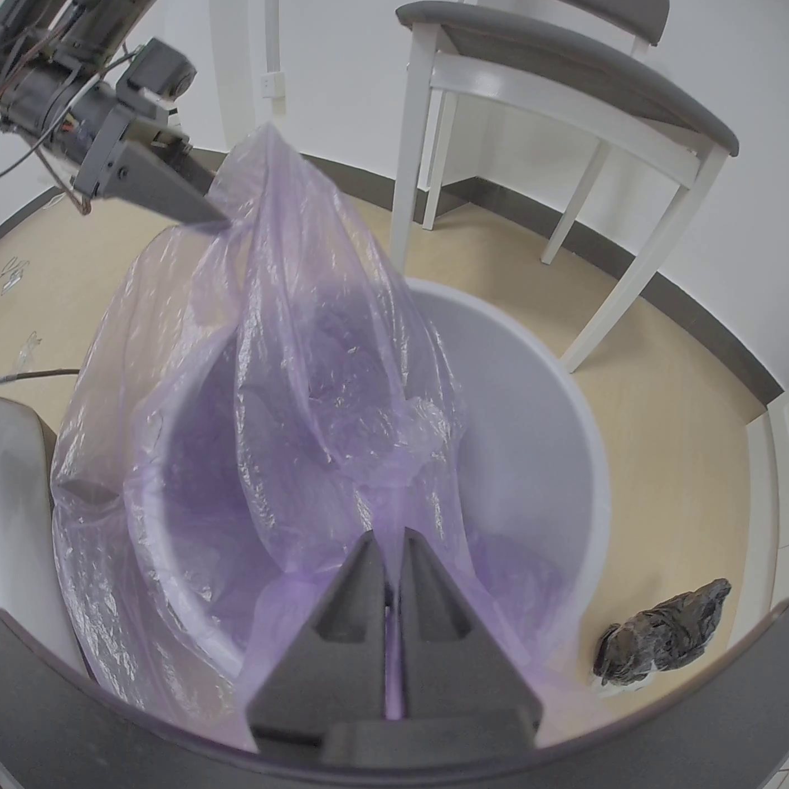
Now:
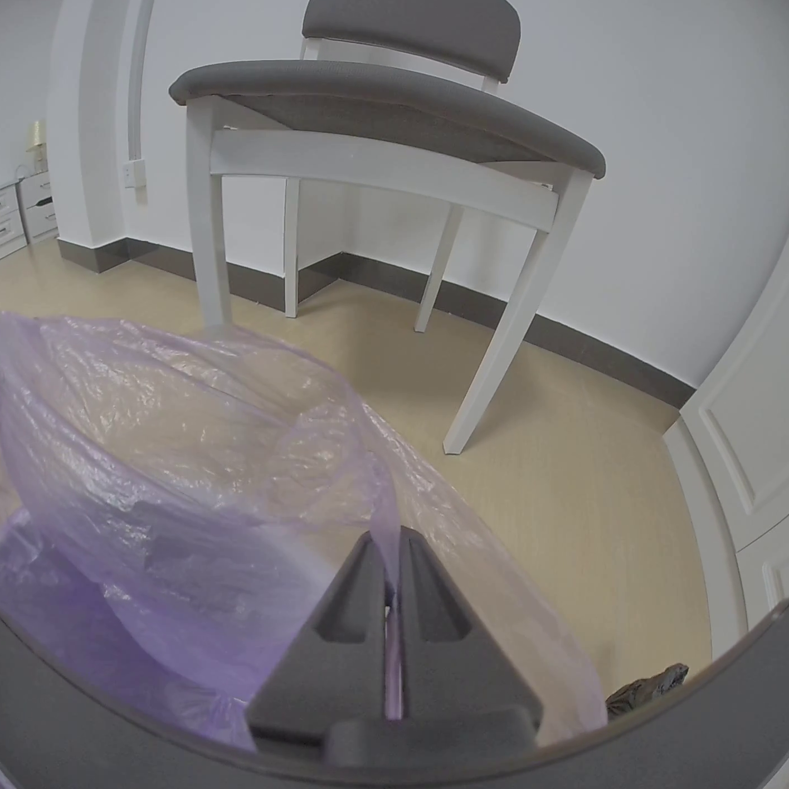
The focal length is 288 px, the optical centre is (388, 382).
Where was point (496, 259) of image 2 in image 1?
[628, 210]
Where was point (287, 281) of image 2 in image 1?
[430, 194]
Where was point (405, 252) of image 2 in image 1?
[539, 186]
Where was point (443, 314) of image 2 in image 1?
[568, 253]
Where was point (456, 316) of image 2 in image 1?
[580, 257]
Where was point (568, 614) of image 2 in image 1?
[633, 535]
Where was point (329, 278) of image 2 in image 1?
[460, 200]
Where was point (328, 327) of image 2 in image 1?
[461, 243]
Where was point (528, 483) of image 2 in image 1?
[624, 415]
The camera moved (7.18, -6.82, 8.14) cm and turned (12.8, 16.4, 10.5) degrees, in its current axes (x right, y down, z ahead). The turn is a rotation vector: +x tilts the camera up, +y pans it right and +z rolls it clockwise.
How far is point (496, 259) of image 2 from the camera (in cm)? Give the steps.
Match in image 1: (628, 210)
Lens distortion: too large to triangulate
Depth by eye ≈ 72.0 cm
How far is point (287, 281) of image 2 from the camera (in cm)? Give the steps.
Match in image 1: (430, 194)
Lens distortion: too large to triangulate
Depth by eye ≈ 62.4 cm
